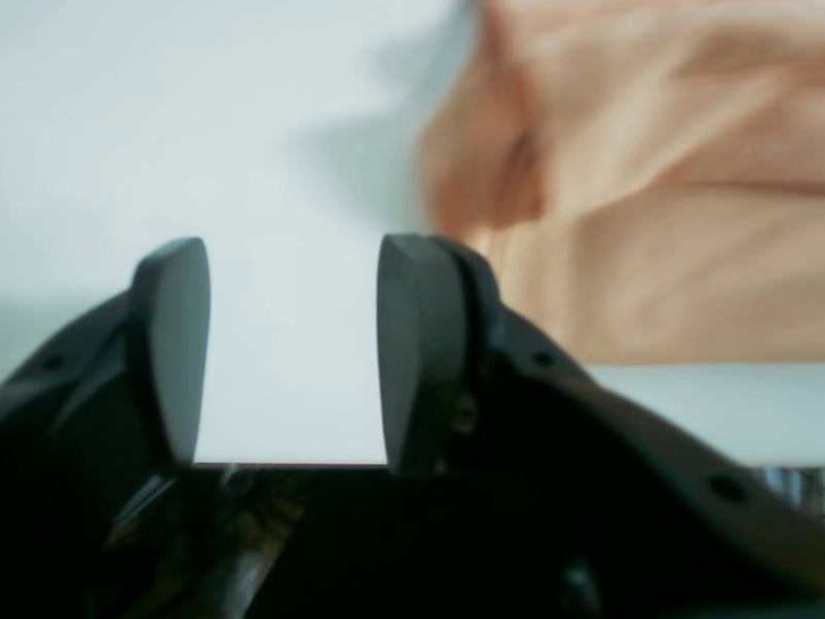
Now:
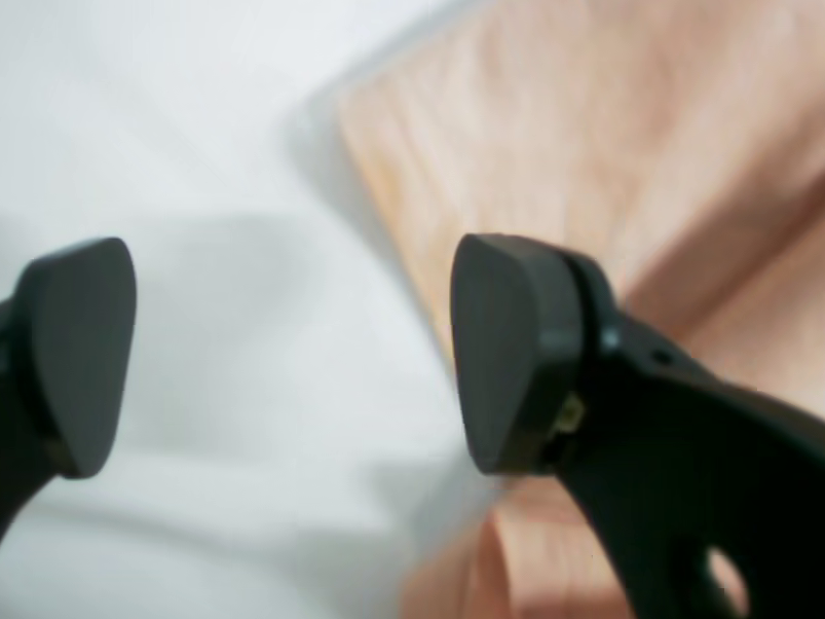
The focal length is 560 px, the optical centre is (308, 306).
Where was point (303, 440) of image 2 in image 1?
[301, 76]
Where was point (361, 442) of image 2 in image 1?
[356, 67]
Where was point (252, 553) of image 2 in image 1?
[255, 204]
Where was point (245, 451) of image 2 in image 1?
[244, 99]
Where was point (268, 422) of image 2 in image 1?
[267, 64]
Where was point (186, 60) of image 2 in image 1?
out of view
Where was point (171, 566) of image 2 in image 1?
[172, 235]
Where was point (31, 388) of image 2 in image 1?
on the gripper
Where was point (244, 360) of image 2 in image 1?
[241, 7]
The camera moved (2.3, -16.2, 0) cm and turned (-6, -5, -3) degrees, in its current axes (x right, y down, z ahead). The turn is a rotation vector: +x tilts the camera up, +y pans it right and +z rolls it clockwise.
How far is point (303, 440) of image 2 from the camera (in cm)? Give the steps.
Match in image 1: (301, 76)
Lens distortion: small
With the camera's turn undone = (301, 76) rotated by (6, 5, 3) degrees = (365, 4)
Shift in y = 4 - 440 = -436 px
Pixels from centre = 4 - 306 = -302 px
Depth = (focal length * move down - pixels from centre * move ahead) / shift = (560 * (-16.2) - (-302) * 0) / (-436) = (-9072 - 0) / (-436) = -9072 / (-436) = 20.8 cm
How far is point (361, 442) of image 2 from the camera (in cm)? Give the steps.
Match in image 1: (356, 67)
Lens distortion: small
With the camera's turn undone = (356, 67) rotated by (6, 5, 3) degrees = (425, -5)
Shift in y = -5 - 442 = -447 px
Pixels from centre = -5 - 306 = -311 px
Depth = (focal length * move down - pixels from centre * move ahead) / shift = (560 * (-16.2) - (-311) * 0) / (-447) = (-9072 - 0) / (-447) = -9072 / (-447) = 20.3 cm
